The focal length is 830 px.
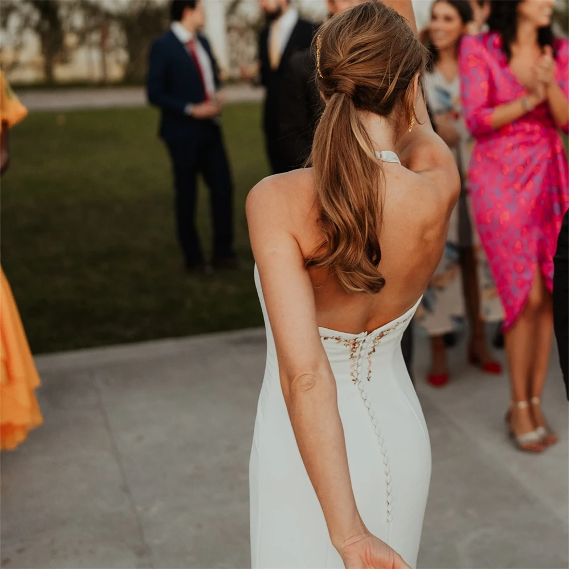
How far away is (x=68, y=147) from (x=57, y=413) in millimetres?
10360

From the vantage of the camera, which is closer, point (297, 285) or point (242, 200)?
point (297, 285)

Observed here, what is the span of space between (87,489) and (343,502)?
223 centimetres

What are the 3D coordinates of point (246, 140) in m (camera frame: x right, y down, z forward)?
(-0.65, -2.47, 14.23)

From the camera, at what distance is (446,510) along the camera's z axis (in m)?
3.26

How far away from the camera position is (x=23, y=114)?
376cm

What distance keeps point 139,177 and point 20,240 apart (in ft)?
11.8

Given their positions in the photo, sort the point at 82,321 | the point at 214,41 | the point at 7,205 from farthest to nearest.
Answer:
the point at 214,41
the point at 7,205
the point at 82,321

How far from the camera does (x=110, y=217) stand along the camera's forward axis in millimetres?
8867

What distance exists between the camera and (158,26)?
2391 cm

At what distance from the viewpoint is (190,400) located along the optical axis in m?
4.25

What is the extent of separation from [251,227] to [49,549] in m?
2.02

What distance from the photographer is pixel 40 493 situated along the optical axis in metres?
3.41

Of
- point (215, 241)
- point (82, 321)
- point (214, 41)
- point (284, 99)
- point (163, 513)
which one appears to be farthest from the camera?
point (214, 41)

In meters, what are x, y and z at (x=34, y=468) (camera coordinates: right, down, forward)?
(-1.09, 0.80, 3.61)

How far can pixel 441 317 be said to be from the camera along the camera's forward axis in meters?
4.43

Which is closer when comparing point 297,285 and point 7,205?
point 297,285

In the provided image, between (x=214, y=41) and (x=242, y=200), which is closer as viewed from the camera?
(x=242, y=200)

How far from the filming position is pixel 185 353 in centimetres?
488

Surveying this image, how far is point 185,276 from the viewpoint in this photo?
675 cm

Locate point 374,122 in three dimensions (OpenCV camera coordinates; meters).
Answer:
(0.18, -0.32, 1.61)

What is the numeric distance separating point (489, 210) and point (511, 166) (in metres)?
0.22

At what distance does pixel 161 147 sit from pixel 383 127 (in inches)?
491
